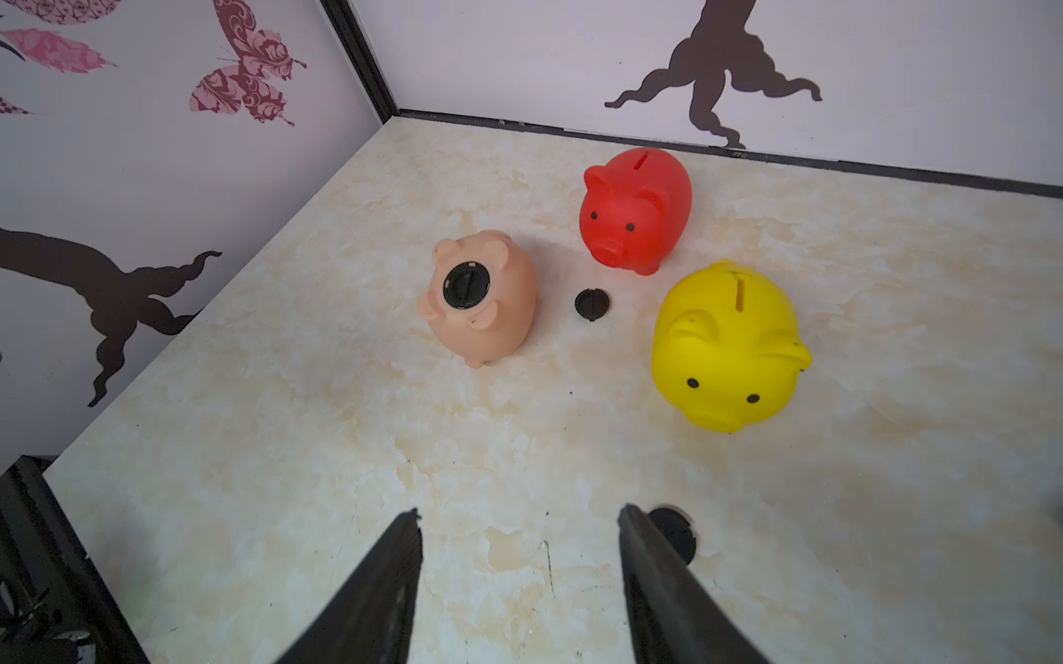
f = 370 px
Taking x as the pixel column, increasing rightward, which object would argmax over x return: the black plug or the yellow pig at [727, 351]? the yellow pig
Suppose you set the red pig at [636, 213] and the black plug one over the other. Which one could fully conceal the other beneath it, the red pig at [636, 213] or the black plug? the red pig
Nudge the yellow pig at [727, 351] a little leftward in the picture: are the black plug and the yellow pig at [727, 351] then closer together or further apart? closer together
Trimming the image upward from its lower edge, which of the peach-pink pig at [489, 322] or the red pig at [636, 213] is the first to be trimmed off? the peach-pink pig
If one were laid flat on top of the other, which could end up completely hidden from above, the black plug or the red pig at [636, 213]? the black plug
